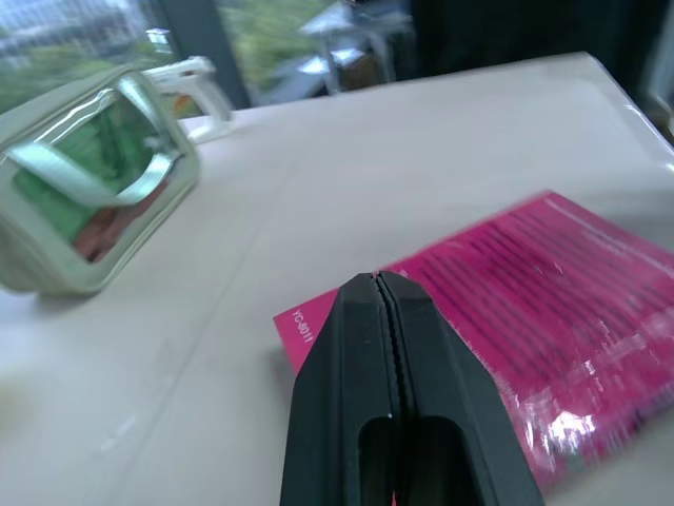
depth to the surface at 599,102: 45.9 cm
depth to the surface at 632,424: 16.4 cm
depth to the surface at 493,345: 19.8 cm
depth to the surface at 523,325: 20.3 cm
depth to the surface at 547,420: 16.6 cm
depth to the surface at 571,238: 24.6 cm
